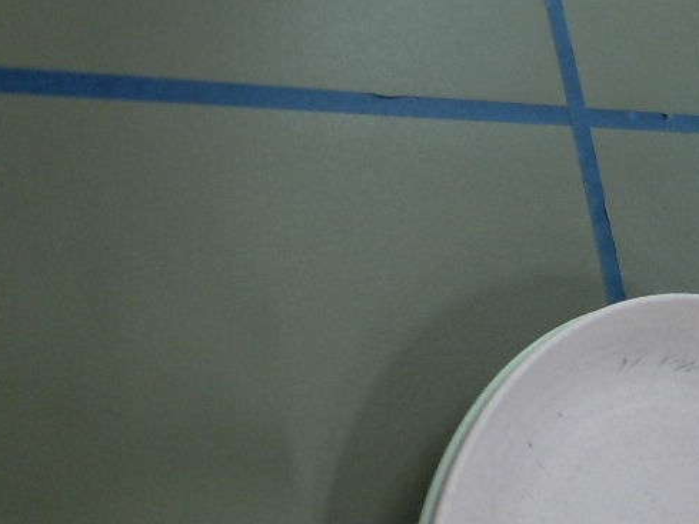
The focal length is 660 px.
Distance of the spot at pixel (149, 22) from the lens?
[A] 25 cm
[B] 18 cm
Answer: A
nearer the camera? the spot at pixel (402, 4) or the spot at pixel (97, 457)
[A] the spot at pixel (97, 457)
[B] the spot at pixel (402, 4)
Answer: A
Distance of the spot at pixel (605, 336) from the lens?
[A] 48 cm
[B] 24 cm
[C] 12 cm
Answer: B
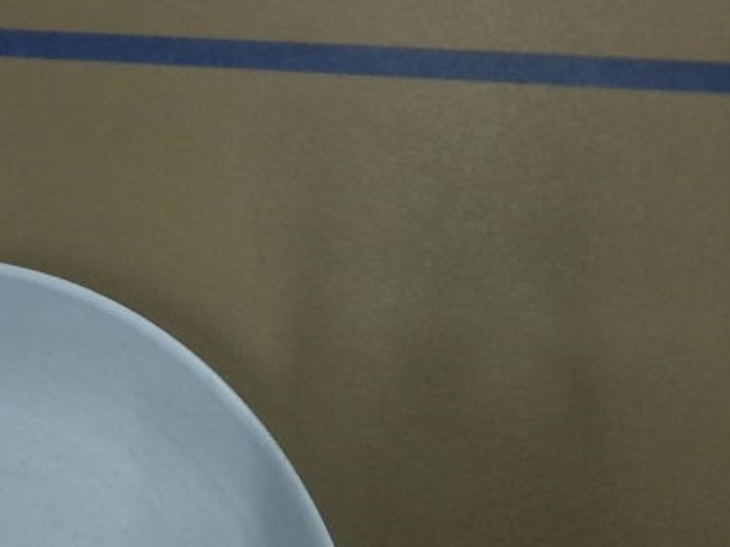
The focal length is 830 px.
Distance of the spot at pixel (643, 235) from the lens?
[A] 22 cm
[B] 46 cm
Answer: A
nearer the camera? the spot at pixel (221, 406) or the spot at pixel (356, 137)
[A] the spot at pixel (356, 137)
[B] the spot at pixel (221, 406)
Answer: B
Distance of the spot at pixel (187, 406) from the lens?
[A] 30 cm
[B] 12 cm
[C] 19 cm
Answer: C
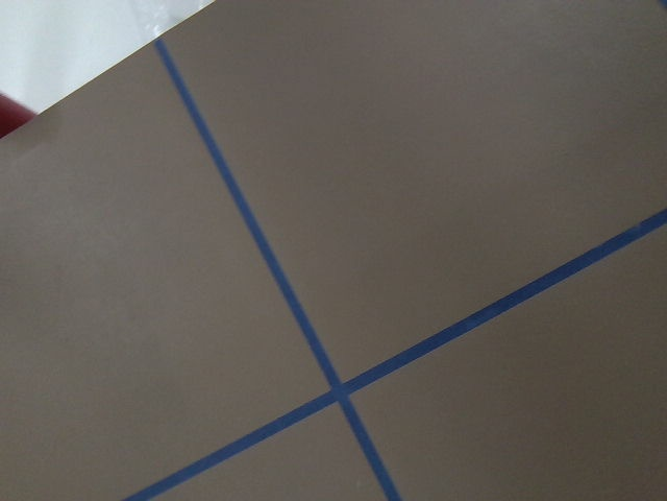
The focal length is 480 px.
Distance of the spot at pixel (205, 310) from the lens?
[A] 43 cm
[B] 64 cm
Answer: A
Distance of the spot at pixel (70, 292) from the lens?
[A] 47 cm
[B] 21 cm
[C] 10 cm
[D] 5 cm
Answer: A
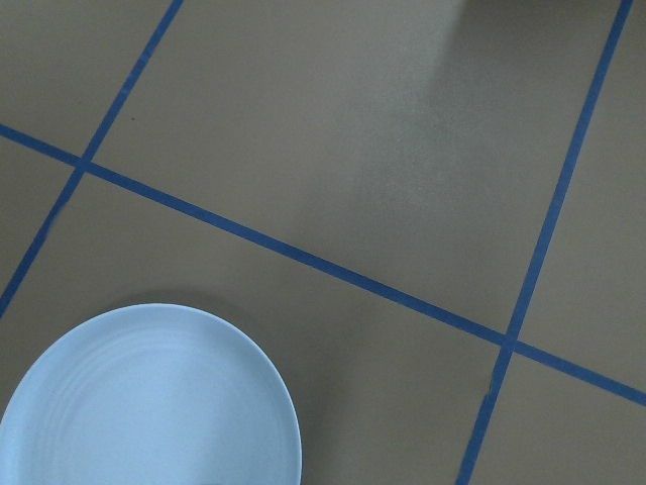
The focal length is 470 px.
Distance of the spot at pixel (358, 279) from the lens?
[A] 83 cm
[B] 40 cm
Answer: B
Distance of the spot at pixel (270, 343) from the lens?
[A] 61 cm
[B] 25 cm
[C] 39 cm
Answer: C
